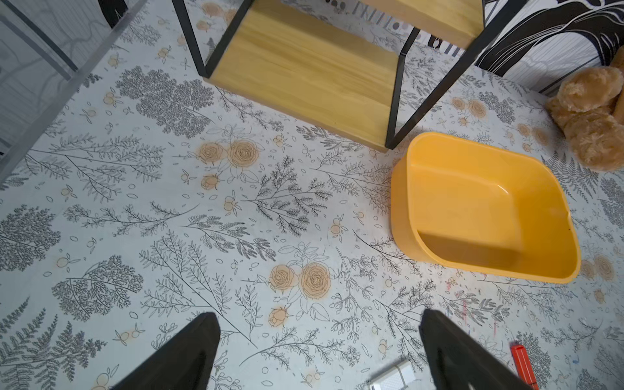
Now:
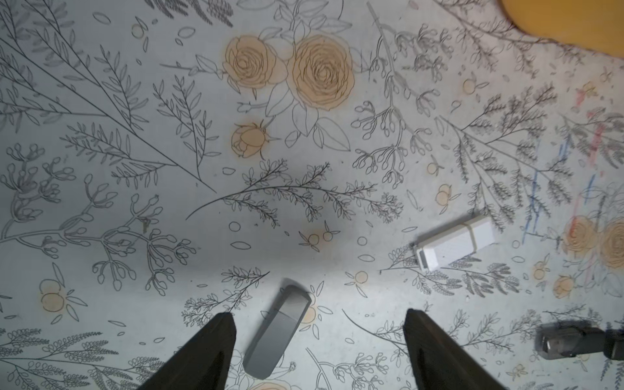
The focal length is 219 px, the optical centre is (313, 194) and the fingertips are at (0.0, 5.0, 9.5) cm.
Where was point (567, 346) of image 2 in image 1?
out of view
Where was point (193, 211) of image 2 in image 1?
[244, 360]
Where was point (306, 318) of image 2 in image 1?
out of view
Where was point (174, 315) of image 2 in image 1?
out of view
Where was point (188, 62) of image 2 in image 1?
[253, 278]
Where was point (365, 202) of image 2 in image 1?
[338, 352]
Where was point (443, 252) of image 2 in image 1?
[385, 386]
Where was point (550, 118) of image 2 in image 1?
[435, 298]
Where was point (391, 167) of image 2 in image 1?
[351, 330]
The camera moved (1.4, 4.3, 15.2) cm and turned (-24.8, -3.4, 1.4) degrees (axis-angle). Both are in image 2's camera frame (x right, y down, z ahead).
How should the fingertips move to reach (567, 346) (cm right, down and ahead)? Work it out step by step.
Match in image 1: out of view, so can't triangulate
Depth: about 16.4 cm
Right of the camera: about 19.1 cm
Down from the camera: about 10.7 cm
Offset = (right, down, depth) - fingertips = (19.1, 10.7, 16.4) - (0.0, 5.0, 9.5) = (19.1, 5.7, 6.9) cm
If I closed now, would that point be between the fingertips? no
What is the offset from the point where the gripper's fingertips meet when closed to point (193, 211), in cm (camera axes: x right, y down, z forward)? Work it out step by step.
Match in image 1: (244, 360)
Lens distortion: small
Corrected for the turn = (244, 360) rotated by (24.8, 3.4, -1.4) degrees = (272, 242)
Disparity in x = 272 - 193 = 79 px
Pixels from centre = 272 - 313 = -41 px
Depth = (focal length * move right - pixels from centre * move ahead) / disparity = (219 * 1.4 - (-41) * 15.2) / 79 = (306.6 - (-623.2)) / 79 = 929.8 / 79 = 11.8 cm
Right of the camera = (x - centre x) * depth / focal length = (193 - 313) * 11.8 / 219 = -6.5 cm
Down from the camera = (y - centre y) * depth / focal length = (211 - 194) * 11.8 / 219 = 0.9 cm
Offset = (right, down, depth) - fingertips = (-6.5, 0.9, 11.8) - (0.0, 5.0, 9.5) = (-6.5, -4.1, 2.3) cm
If I closed now, would that point be between the fingertips? no
